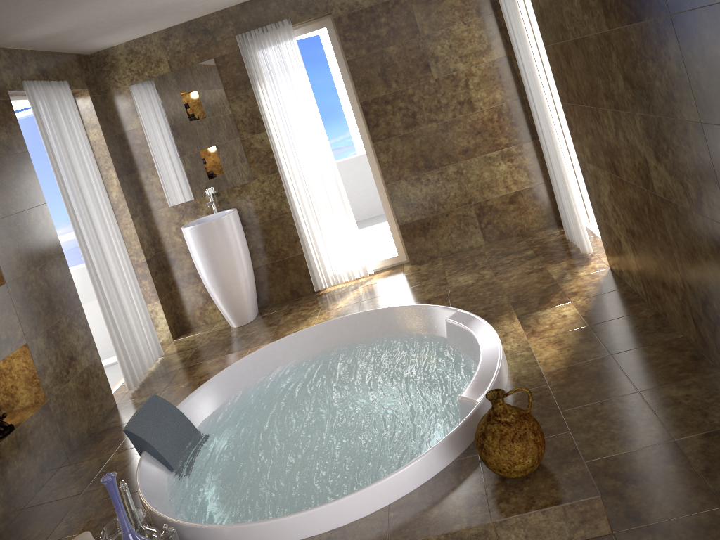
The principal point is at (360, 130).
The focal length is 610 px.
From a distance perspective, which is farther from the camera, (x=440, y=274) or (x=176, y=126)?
(x=176, y=126)

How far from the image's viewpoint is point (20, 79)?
4.11 metres

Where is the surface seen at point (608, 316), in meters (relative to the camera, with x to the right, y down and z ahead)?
(1.29, 0.97, 3.15)

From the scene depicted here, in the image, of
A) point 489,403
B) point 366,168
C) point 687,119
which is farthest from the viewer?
point 366,168

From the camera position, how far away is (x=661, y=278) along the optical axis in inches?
111

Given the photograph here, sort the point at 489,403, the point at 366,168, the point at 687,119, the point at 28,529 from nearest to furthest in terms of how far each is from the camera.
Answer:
1. the point at 687,119
2. the point at 489,403
3. the point at 28,529
4. the point at 366,168

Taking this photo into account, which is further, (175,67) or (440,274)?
(175,67)

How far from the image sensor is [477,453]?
219 centimetres

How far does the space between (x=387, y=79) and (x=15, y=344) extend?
3.10 metres

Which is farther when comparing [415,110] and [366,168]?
[366,168]

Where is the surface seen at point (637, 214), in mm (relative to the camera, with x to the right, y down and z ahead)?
(1315, 401, 2882)

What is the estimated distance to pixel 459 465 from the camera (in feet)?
7.07

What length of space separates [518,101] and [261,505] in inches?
137

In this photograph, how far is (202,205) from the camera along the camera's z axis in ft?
16.9

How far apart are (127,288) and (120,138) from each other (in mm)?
1311

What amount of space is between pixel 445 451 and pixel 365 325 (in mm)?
1533

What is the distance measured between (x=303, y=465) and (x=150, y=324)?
254cm

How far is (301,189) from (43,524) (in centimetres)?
278

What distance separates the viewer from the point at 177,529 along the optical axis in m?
2.21

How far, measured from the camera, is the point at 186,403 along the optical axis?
3.24m

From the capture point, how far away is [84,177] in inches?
175

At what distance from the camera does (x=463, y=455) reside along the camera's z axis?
86.9 inches

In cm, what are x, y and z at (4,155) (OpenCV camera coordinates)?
(-219, 15, 374)
